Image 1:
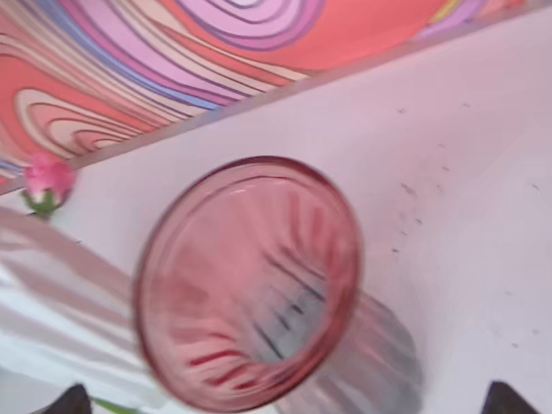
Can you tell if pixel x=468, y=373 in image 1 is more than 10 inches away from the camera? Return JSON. {"value": true}
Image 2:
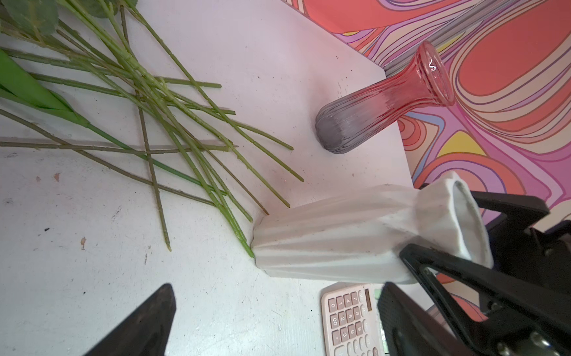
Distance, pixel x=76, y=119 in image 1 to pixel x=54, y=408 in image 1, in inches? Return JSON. {"value_in": 21.8}
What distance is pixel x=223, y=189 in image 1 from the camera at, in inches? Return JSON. {"value_in": 8.3}
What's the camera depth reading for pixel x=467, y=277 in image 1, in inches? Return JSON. {"value_in": 14.4}
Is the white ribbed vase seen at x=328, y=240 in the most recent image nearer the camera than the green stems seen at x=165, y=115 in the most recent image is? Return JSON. {"value": true}
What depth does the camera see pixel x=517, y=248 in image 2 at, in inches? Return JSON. {"value_in": 6.8}
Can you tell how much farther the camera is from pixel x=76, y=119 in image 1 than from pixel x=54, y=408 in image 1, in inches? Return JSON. {"value_in": 19.3}
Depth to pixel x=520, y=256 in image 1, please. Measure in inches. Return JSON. {"value_in": 14.1}
